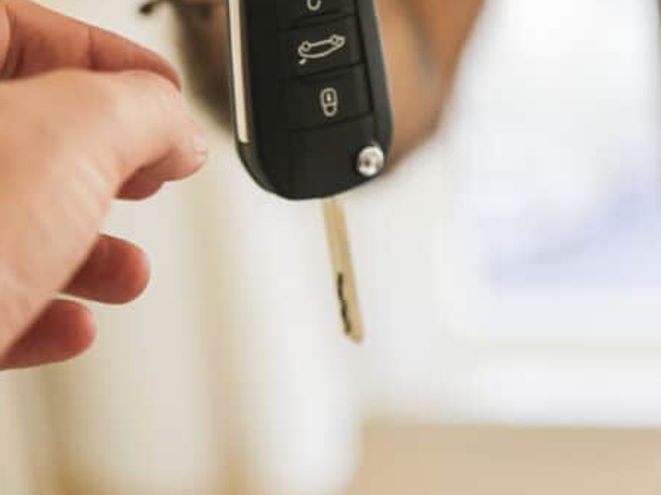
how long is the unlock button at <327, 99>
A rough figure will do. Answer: 2 cm
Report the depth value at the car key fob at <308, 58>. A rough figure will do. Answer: 43 cm
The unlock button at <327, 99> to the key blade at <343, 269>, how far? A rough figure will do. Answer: 5 cm
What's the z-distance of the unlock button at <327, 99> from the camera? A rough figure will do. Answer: 44 cm
